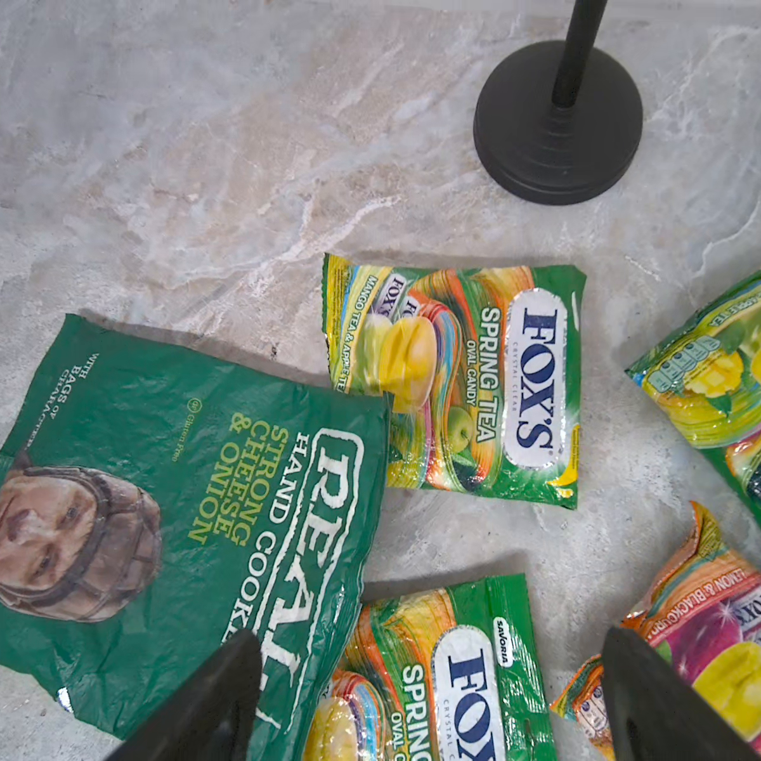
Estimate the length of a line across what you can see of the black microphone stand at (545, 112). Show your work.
Physical size: about 11.8 cm
Opposite edges: (473, 138), (634, 82)
Apparent size = sqrt((634 - 473)^2 + (138 - 82)^2) = 170 px
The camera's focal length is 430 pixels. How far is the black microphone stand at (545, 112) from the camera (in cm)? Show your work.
Depth = focal length * physical size / apparent size = 430 * 11.8 / 170 = 29.8 cm
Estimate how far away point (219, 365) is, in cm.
26.0
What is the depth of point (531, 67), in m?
0.296
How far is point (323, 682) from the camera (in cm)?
20.3
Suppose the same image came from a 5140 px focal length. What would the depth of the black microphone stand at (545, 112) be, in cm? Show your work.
Depth = focal length * physical size / apparent size = 5140 * 11.8 / 170 = 356.8 cm
